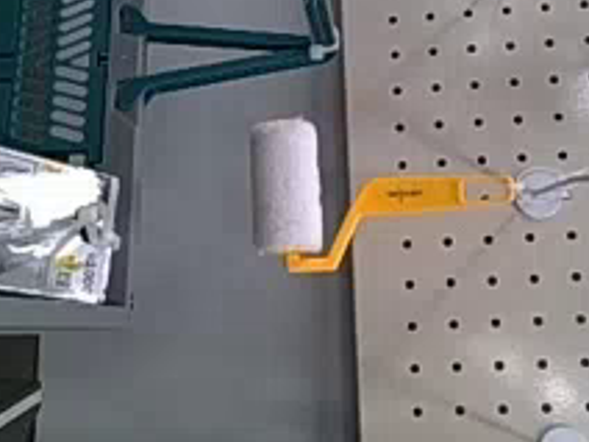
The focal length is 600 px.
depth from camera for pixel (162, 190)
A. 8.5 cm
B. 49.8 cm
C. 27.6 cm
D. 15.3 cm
B. 49.8 cm

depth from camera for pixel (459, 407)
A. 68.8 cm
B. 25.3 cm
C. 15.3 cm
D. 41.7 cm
D. 41.7 cm

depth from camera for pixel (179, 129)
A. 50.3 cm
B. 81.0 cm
A. 50.3 cm

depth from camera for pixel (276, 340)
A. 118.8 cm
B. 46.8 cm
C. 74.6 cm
B. 46.8 cm

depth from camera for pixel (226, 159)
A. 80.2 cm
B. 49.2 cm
B. 49.2 cm

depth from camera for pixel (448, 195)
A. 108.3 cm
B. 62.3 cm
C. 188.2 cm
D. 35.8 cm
D. 35.8 cm

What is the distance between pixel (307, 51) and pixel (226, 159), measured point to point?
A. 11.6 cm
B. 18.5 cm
B. 18.5 cm

